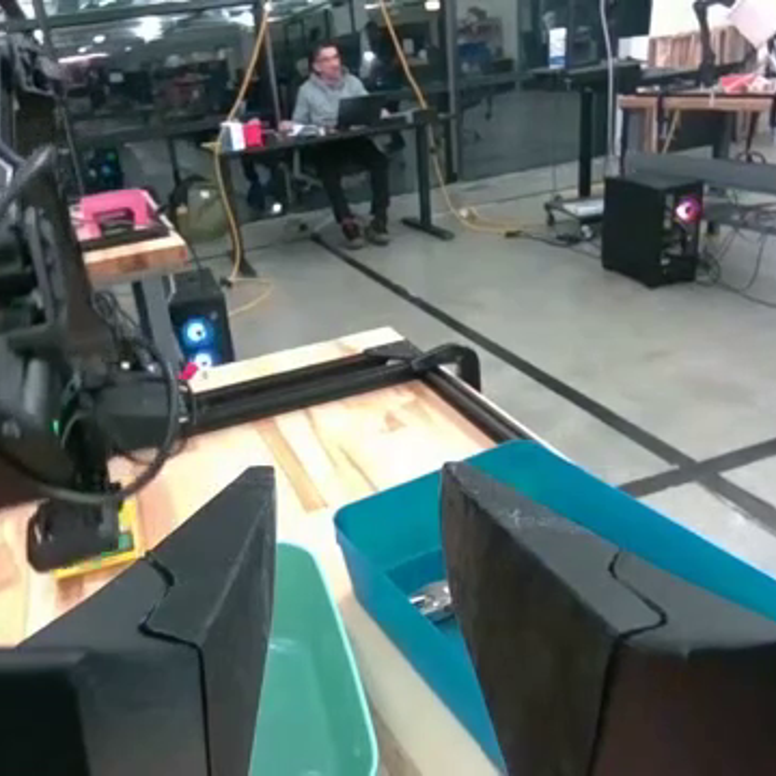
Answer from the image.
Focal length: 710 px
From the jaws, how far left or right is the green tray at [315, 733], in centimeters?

0.4cm to the left

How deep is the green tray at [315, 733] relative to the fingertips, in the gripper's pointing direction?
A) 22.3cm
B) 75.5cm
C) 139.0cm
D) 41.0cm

A

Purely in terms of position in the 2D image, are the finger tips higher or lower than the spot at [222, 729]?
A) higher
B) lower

A

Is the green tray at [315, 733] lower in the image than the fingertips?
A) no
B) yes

B

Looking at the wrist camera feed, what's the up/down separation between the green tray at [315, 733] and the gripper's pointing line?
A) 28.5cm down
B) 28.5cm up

A

